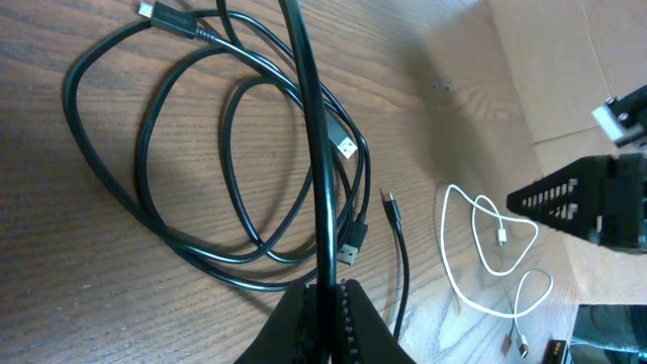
depth of the surface at 101,106
Use cm. Format: JSON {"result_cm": 14.4}
What's the camera's distance to the surface at 188,251 in cm? Format: JSON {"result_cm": 15.2}
How far back from the lens is the surface at 420,15 in cm? Format: JSON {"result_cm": 46.0}
Quick one: depth of the surface at 92,248 in cm? Format: JSON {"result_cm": 13.0}
Which sits further from the lens, the surface at 517,194 or the surface at 535,239? Format: JSON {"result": "surface at 535,239"}
